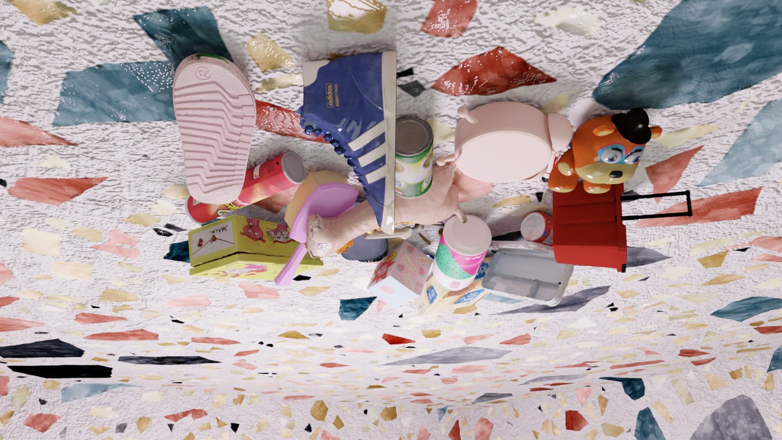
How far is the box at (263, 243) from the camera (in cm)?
99.9
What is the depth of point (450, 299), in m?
1.23
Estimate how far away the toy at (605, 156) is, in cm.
78.6
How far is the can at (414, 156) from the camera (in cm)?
79.4
